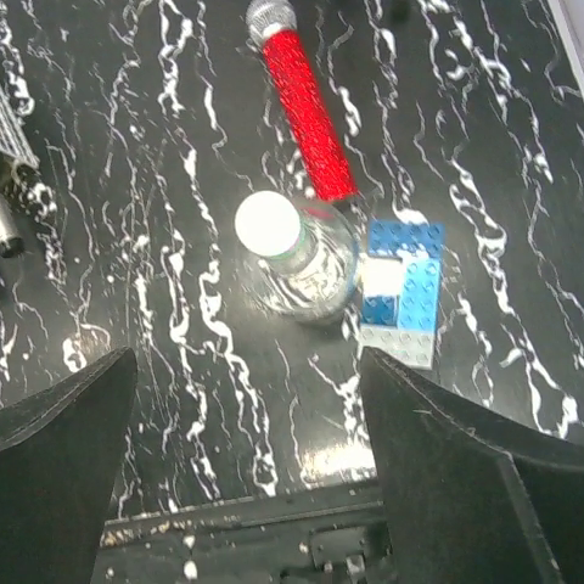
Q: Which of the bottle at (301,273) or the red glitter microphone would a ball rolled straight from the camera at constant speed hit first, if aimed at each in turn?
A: the bottle
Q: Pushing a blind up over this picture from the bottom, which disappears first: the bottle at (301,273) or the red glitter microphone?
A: the bottle
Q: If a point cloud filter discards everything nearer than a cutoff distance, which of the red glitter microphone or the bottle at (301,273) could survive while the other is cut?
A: the red glitter microphone
